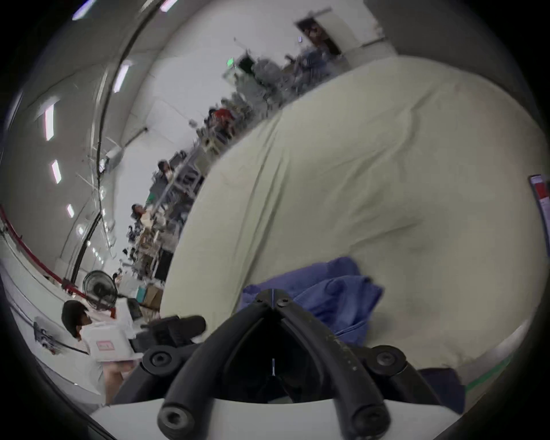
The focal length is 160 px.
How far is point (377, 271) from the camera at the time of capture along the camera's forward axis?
0.733 ft

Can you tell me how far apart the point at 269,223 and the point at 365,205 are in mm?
265

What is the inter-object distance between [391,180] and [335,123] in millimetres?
361

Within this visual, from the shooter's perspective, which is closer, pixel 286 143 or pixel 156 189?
pixel 286 143

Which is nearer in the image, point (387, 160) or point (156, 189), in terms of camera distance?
point (387, 160)

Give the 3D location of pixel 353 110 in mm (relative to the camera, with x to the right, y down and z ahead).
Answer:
(293, -412, 475)

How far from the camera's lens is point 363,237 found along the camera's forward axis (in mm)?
268

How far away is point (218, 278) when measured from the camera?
49.9 cm

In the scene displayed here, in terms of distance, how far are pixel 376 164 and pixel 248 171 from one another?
0.60m

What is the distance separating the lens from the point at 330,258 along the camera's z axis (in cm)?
29.5

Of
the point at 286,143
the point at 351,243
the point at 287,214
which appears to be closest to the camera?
the point at 351,243

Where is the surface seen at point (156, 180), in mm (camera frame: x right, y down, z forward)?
(-1908, -636, 2123)

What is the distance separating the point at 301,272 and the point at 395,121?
467 millimetres

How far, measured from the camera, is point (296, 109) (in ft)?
2.84

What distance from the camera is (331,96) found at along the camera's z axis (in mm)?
657

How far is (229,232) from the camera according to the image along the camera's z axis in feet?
1.94

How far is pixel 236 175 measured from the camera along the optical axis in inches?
34.51

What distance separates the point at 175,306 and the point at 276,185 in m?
0.76

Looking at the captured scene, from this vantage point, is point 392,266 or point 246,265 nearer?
point 392,266

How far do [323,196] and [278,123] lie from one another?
0.77 meters

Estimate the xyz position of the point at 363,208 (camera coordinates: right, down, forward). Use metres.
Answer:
(0.177, -0.025, 0.293)

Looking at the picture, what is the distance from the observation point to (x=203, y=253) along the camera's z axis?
2.199 ft

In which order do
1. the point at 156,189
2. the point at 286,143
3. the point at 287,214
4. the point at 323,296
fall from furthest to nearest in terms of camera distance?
the point at 156,189 > the point at 286,143 > the point at 287,214 > the point at 323,296
